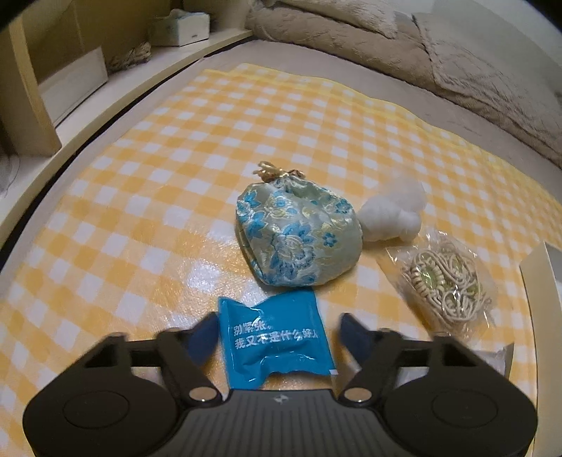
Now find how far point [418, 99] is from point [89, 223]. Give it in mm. 661 mm
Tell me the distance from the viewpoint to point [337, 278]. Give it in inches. 7.6 in
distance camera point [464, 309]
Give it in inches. 6.6 in
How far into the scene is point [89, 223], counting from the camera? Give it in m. 0.180 m
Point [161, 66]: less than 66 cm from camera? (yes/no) yes
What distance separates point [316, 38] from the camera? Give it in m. 0.516 m
